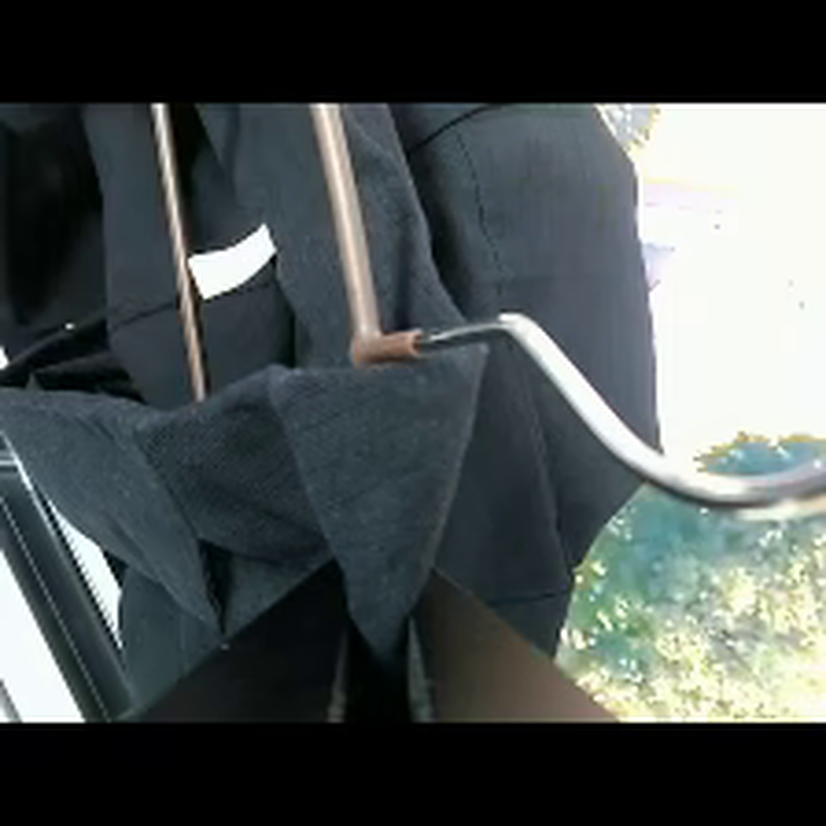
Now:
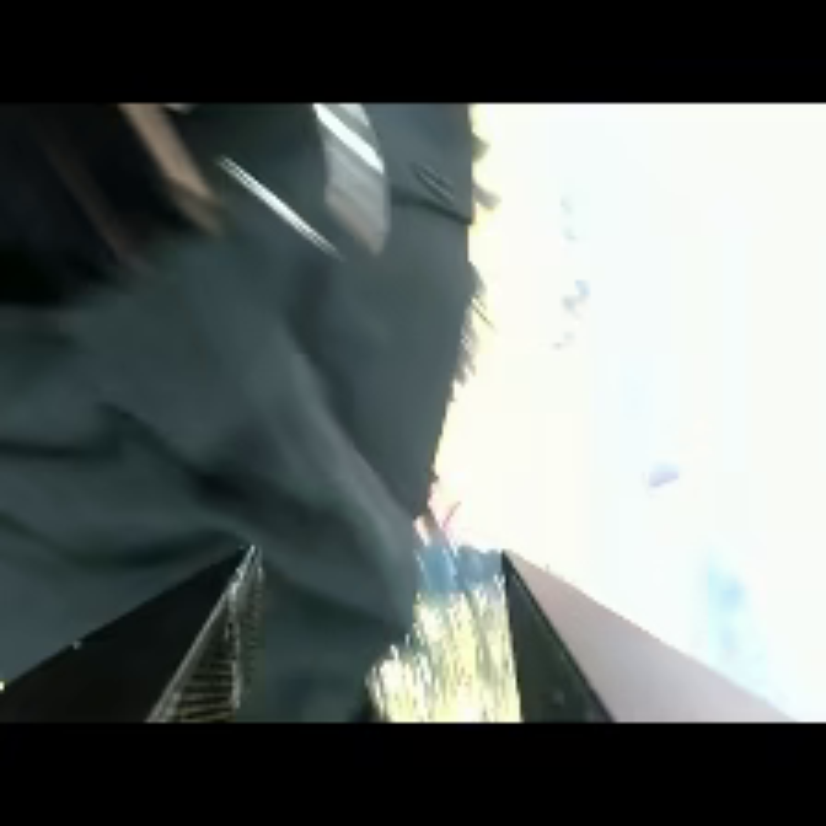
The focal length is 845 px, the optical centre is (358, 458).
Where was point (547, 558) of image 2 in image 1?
[807, 386]
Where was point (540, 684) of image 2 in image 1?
on the gripper
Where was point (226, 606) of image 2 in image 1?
on the gripper
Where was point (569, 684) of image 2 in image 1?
on the gripper
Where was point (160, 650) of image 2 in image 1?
on the gripper
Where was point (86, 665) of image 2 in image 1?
on the gripper
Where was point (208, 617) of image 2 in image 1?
on the gripper
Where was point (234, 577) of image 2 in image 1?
on the gripper
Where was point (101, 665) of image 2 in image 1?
on the gripper
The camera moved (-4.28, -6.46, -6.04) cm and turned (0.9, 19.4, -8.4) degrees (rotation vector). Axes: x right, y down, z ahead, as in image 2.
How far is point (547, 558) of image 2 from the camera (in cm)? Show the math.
Same point in image 1: (807, 386)
Lens distortion: small
With the camera's turn undone = (807, 386) rotated by (-0.9, -19.4, 8.4) degrees = (490, 446)
Disparity in y = 446 − 558 = -112 px
Pixels from centre = 446 − 458 = -12 px
Depth = (focal length × move down − pixels from centre × move ahead) / disparity = (845 × (-6.46) − (-12) × (-6.04)) / (-112) = (-5458.7 − 72.48) / (-112) = -5531.18 / (-112) = 49.4 cm
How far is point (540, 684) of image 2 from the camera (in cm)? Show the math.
Same point in image 1: it moves with the camera, so can't triangulate
Depth by eye ≈ 16.7 cm
